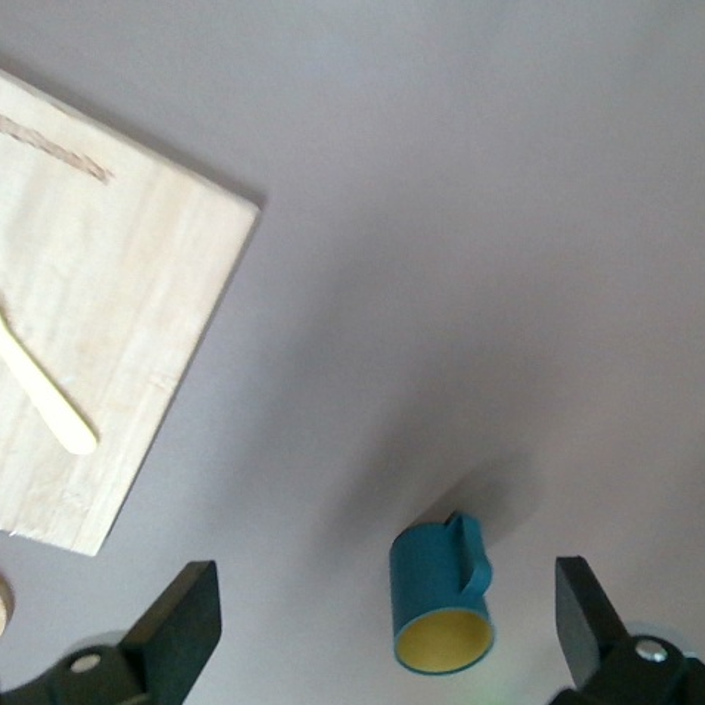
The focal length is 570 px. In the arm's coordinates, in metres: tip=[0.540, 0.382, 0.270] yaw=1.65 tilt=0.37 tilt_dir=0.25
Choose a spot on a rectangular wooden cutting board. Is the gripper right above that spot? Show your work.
Rectangular wooden cutting board: pixel (103, 249)
Going straight down, the gripper lands at: (380, 266)
Offset right in the picture ~ -0.170 m
Offset up in the picture ~ 0.027 m
Picture right, in the arm's axes = (cos(yaw), sin(yaw)) = (cos(1.65), sin(1.65)) = (-0.079, 0.997)
Picture up, in the arm's axes = (-sin(yaw), cos(yaw)) = (-0.997, -0.079)
Move = offset right * picture right + offset up * picture up = -0.170 * (-0.079, 0.997) + 0.027 * (-0.997, -0.079) = (-0.013, -0.172) m
Target = tip + move = (0.540, 0.382) + (-0.013, -0.172) = (0.527, 0.210) m
Length of the move = sqrt((-0.013)**2 + (-0.172)**2) = 0.172 m
Lined up (within 0.02 m)? 0.172 >= 0.02, so no
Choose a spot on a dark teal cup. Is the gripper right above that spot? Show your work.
Dark teal cup: pixel (441, 571)
Going straight down, the gripper lands at: (380, 266)
Offset right in the picture ~ 0.037 m
Offset up in the picture ~ -0.235 m
Picture right, in the arm's axes = (cos(yaw), sin(yaw)) = (cos(1.65), sin(1.65)) = (-0.079, 0.997)
Picture up, in the arm's axes = (-sin(yaw), cos(yaw)) = (-0.997, -0.079)
Move = offset right * picture right + offset up * picture up = 0.037 * (-0.079, 0.997) + (-0.235) * (-0.997, -0.079) = (0.231, 0.055) m
Target = tip + move = (0.540, 0.382) + (0.231, 0.055) = (0.771, 0.437) m
Length of the move = sqrt(0.231**2 + 0.055**2) = 0.237 m
Lined up (within 0.02 m)? 0.237 >= 0.02, so no
